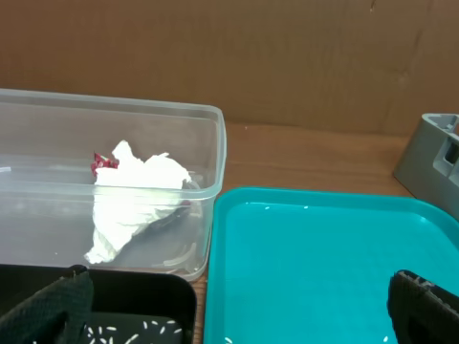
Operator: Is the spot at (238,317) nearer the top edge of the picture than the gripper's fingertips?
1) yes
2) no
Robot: 2)
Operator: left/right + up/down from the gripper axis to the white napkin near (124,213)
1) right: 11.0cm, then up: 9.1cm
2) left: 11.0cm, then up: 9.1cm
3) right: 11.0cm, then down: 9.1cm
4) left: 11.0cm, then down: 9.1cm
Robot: 4)
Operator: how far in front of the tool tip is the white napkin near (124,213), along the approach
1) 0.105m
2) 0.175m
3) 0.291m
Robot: 2)
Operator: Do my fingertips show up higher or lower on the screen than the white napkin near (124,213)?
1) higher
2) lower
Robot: 2)
